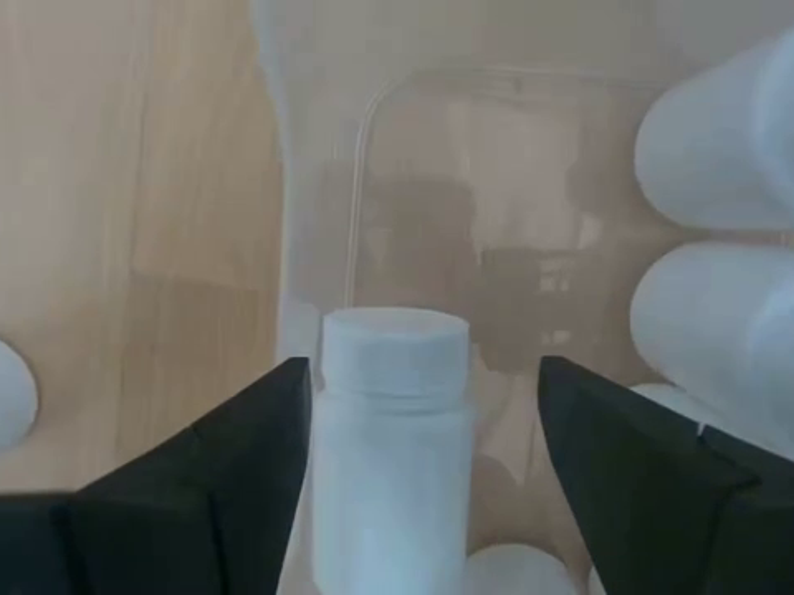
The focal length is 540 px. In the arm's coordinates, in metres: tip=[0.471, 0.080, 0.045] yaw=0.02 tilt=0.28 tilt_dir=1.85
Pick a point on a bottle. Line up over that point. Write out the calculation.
Bottle: at (392, 407)
Going straight down, the gripper lands at: (416, 376)
Gap right in the image: about -0.005 m
Gap up in the image: about -0.007 m
Image right, in the arm's axes = (cos(yaw), sin(yaw)) = (cos(0.02), sin(0.02)) = (1.000, 0.020)
Image up, in the arm's axes = (-sin(yaw), cos(yaw)) = (-0.020, 1.000)
Move = gap right * image right + gap up * image up = -0.005 * (1.000, 0.020) + (-0.007) * (-0.020, 1.000) = (-0.005, -0.007) m
Goal = tip + move = (0.471, 0.080) + (-0.005, -0.007) = (0.466, 0.073) m
Length of the move = sqrt((-0.005)^2 + (-0.007)^2) = 0.009 m
Lined up before moving (within 0.02 m)? 0.009 < 0.02, so yes
